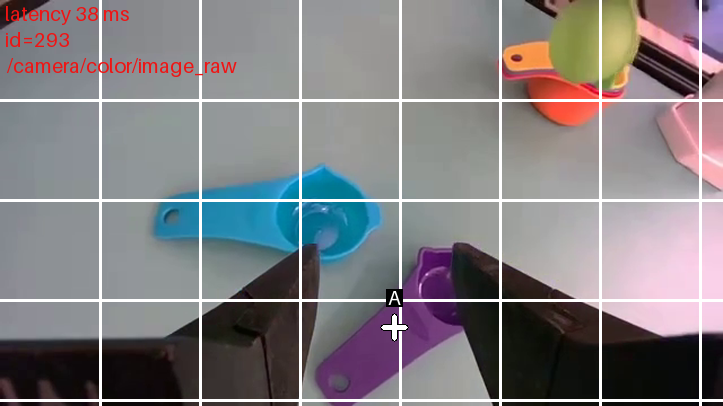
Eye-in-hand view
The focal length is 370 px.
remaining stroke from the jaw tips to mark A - 8.9 cm
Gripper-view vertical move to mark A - down
